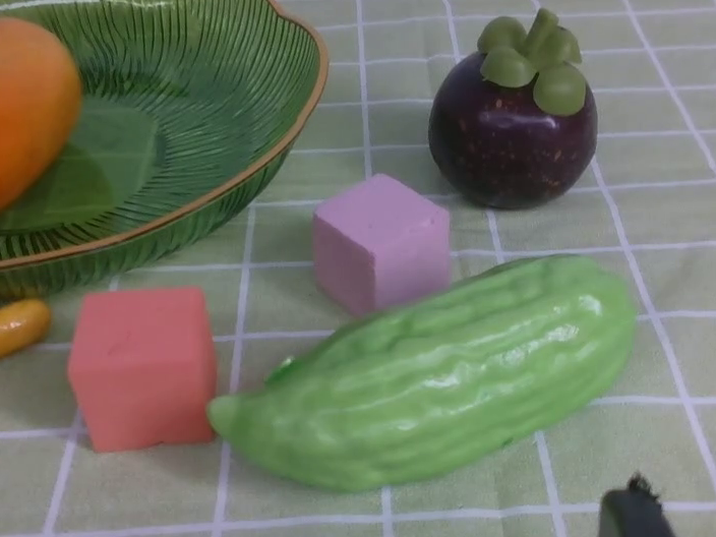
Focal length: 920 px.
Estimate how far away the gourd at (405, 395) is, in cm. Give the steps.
Real span ≈ 12.4 cm
Edge pixels: (244, 458), (635, 306)
Span in the image = √((635 - 244)² + (458 - 306)²) = 420 px
Depth = focal length · real span / span in the image = 920 · 12.4 / 420 = 27.2 cm
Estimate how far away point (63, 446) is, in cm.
29.1
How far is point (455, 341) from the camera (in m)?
0.250
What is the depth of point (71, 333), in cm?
33.1
